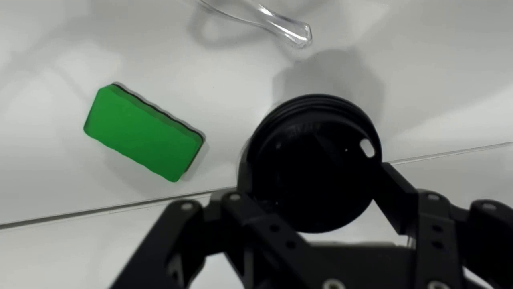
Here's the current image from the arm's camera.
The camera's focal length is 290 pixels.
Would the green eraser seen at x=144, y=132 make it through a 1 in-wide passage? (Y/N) N
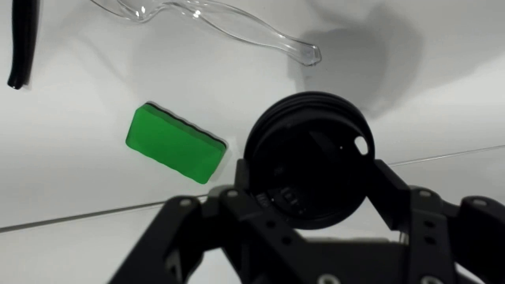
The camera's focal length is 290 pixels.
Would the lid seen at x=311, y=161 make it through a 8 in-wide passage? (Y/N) Y
